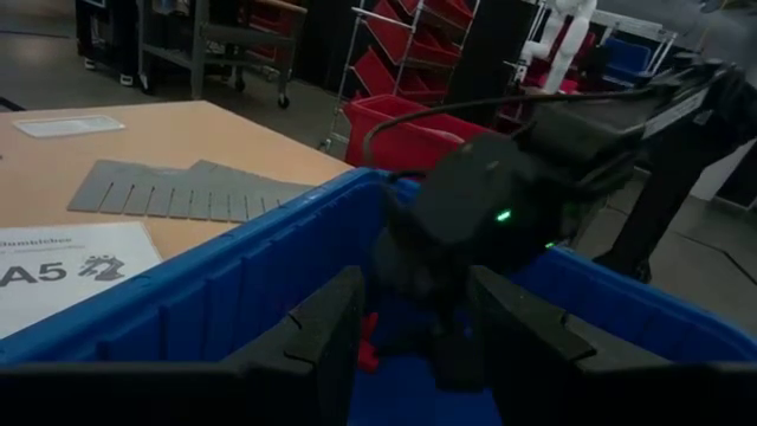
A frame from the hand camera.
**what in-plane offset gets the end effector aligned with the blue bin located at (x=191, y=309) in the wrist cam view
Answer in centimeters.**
Left: 12.2 cm and down: 7.2 cm.

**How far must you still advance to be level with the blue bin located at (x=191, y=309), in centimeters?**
9.4 cm.

